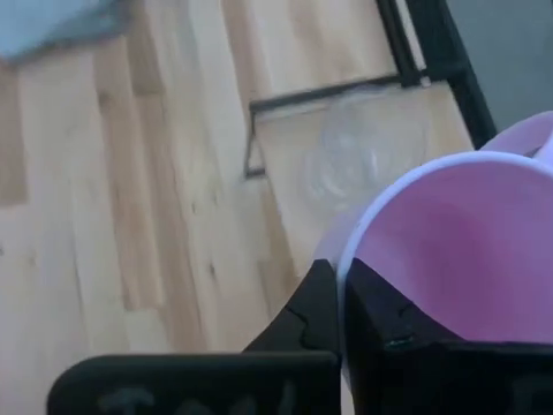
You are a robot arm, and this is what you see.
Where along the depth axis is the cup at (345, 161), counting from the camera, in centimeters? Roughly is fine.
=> Its depth is about 32 cm.
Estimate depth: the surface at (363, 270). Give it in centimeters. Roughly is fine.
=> Close to 9 cm.
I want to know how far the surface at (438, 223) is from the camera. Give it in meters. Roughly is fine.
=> About 0.14 m.
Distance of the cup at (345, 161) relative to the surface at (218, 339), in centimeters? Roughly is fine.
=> Close to 25 cm.
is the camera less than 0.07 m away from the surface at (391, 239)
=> No.
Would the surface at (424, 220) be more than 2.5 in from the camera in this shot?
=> Yes.
